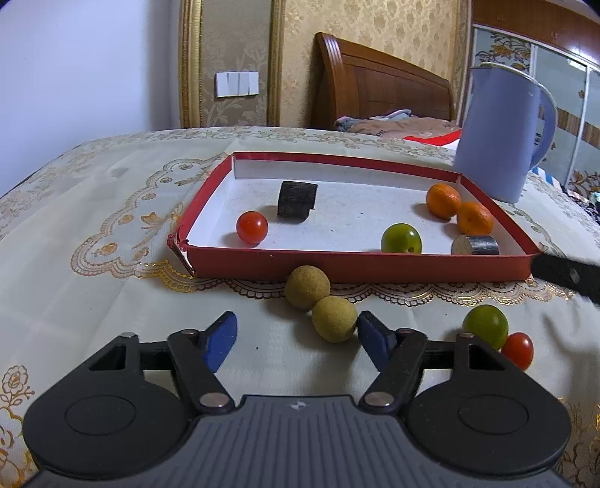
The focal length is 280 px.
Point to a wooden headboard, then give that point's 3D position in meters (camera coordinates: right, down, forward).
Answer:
(379,86), at (0.441, -0.876, 1.287)

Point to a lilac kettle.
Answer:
(501, 135)

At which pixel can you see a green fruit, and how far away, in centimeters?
(485, 326), 14.0 centimeters

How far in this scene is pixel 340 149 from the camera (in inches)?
18.93

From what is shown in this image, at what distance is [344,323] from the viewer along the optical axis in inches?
5.95

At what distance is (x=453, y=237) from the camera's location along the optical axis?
0.261 m

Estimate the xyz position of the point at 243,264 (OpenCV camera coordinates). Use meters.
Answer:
(-0.035, 0.010, 0.180)

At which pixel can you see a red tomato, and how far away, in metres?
[517, 350], 0.128 metres

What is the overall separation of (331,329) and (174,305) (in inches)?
4.05

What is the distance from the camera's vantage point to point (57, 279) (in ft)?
0.577

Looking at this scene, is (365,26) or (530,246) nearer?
(530,246)

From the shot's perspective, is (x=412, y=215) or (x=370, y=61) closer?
(x=412, y=215)

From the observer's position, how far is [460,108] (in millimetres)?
2463

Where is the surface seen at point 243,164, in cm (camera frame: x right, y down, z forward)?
(-6.6, -10.4, 32.8)

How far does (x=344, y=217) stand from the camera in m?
0.278

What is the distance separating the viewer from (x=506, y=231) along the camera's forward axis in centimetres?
25.0

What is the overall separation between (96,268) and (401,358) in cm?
23.3

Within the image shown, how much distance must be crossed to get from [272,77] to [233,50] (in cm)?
20.2

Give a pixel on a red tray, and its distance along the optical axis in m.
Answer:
(359, 267), 0.186 m

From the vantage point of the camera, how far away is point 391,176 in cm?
34.2

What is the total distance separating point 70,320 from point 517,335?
306 millimetres

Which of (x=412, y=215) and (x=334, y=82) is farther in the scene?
(x=334, y=82)

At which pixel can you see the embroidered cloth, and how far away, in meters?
[93, 210], 0.271 meters
